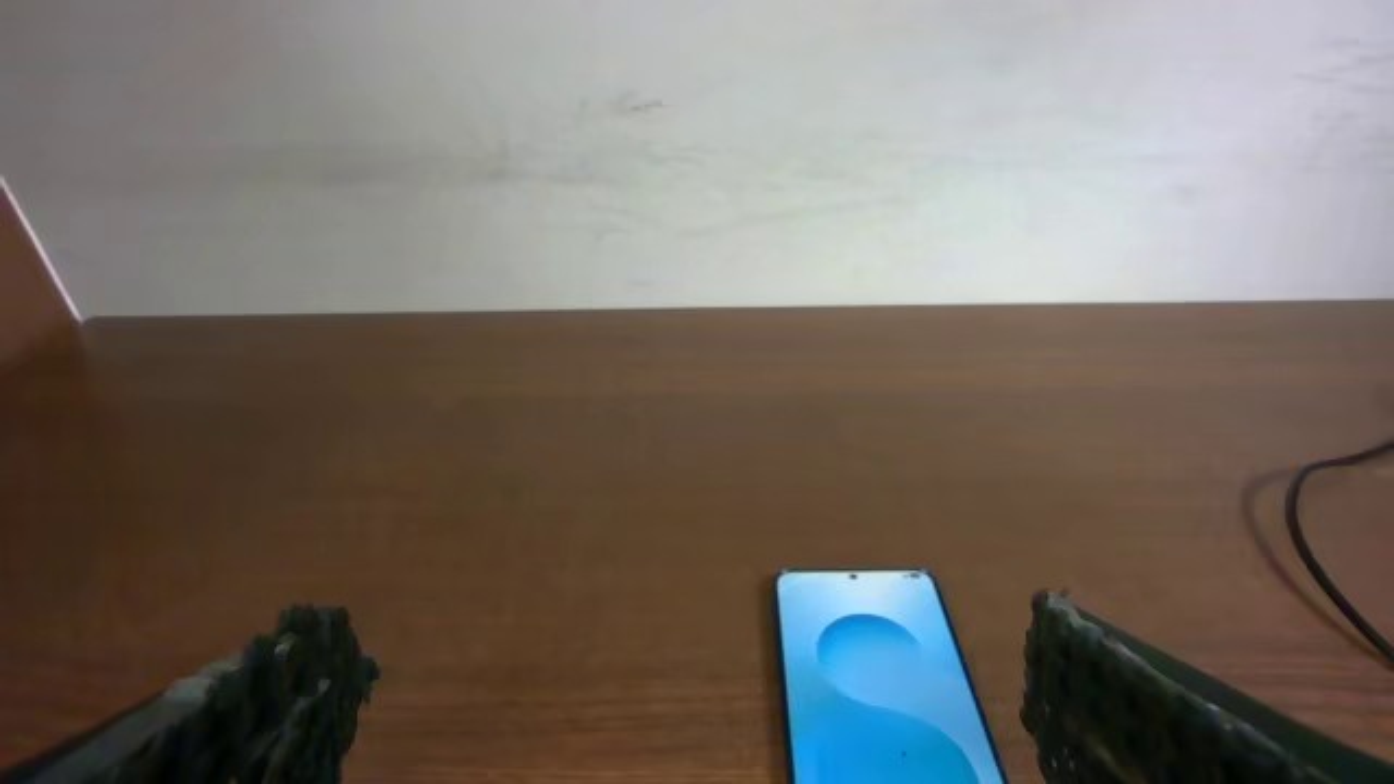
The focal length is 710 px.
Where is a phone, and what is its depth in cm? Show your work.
Position in the image: (887, 728)
Opposite edges: (785, 677), (968, 677)
Span in the image = 968 - 785 = 183 px
Actual span ≈ 7.3 cm
Depth = focal length × actual span / span in the image = 710 × 7.3 / 183 = 28.3 cm
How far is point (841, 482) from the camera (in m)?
0.407
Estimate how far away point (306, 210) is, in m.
0.587
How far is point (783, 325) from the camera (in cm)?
59.2
